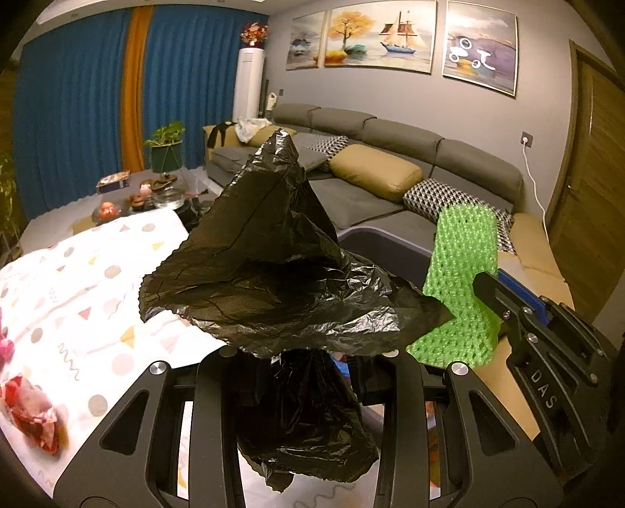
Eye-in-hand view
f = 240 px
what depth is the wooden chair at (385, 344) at No wooden chair in view, so I can't say.
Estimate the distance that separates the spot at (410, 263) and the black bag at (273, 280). ~296 millimeters.
